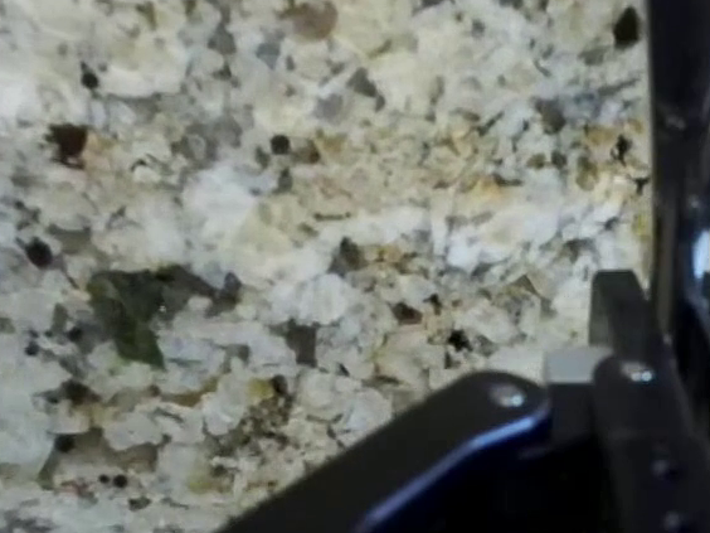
Question: From the camera, how far is point x=355, y=208, in cm?
Answer: 22.3 centimeters

Question: What's the 3D distance the metal fork near x=689, y=44 to point x=243, y=130, in cm?
Answer: 11.5 centimeters

Question: Is it the metal fork near x=689, y=44 or point x=243, y=130 that's closer to the camera?
Answer: The metal fork near x=689, y=44

Question: Point x=127, y=431 is how far from the camera, in cm?
Answer: 24.8 centimeters

